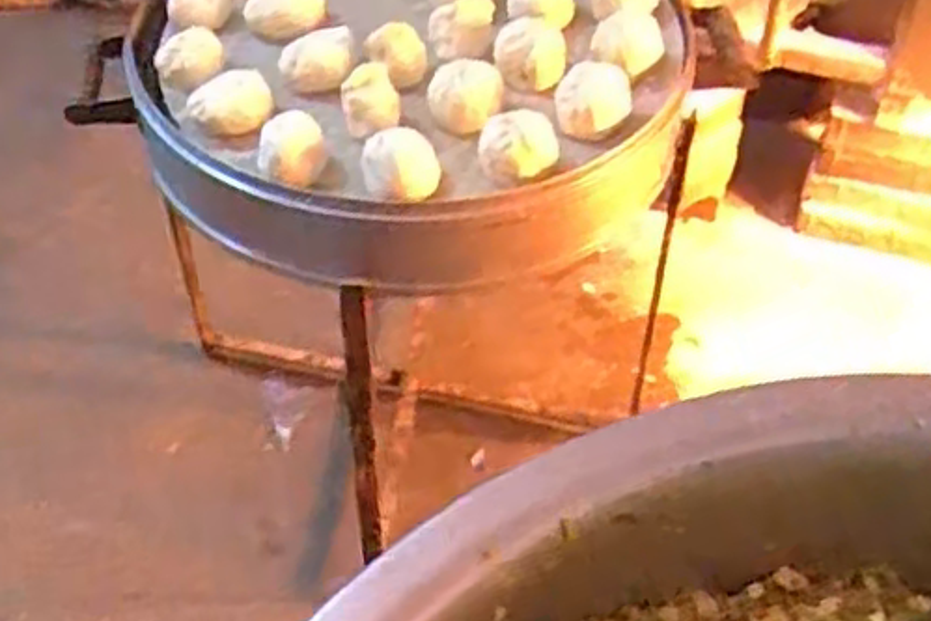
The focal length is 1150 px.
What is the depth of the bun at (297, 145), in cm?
101.2
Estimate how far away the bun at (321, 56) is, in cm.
113.5
